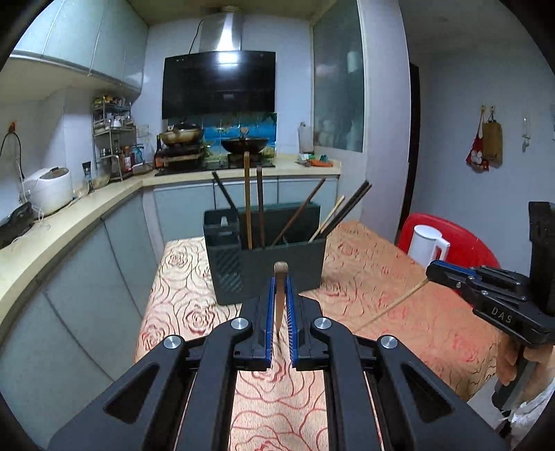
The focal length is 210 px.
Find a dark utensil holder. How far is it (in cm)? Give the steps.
Location: (241, 271)
Endpoints: (208, 259), (325, 240)
Size in the image = √((325 − 208)² + (259 − 240)²) = 119 px
True size ≈ 20.3 cm
Distance = focal length × true size ÷ size in the image = 210 × 20.3 ÷ 119 = 35.8 cm
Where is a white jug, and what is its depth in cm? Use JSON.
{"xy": [426, 241], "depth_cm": 70.0}
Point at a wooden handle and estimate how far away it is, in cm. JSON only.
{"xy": [313, 238], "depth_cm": 40.3}
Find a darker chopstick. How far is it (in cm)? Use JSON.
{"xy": [261, 201], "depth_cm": 28.2}
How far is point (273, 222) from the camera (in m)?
0.38
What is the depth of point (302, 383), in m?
0.23
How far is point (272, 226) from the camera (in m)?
0.38
